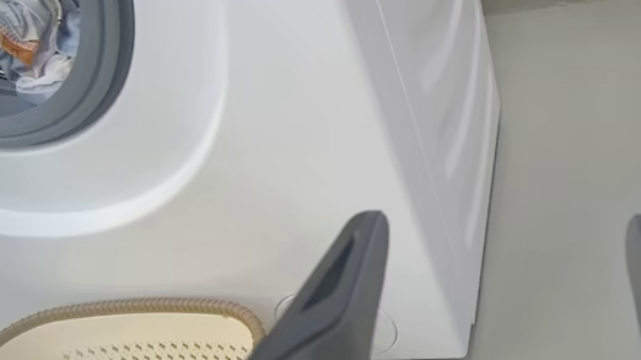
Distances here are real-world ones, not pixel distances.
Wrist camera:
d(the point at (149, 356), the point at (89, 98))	247mm
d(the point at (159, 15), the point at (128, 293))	267mm
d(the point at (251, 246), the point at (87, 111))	143mm
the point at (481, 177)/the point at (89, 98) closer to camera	The point at (89, 98)
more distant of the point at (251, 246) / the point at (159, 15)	The point at (251, 246)
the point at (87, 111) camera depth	458mm
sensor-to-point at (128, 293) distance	564mm
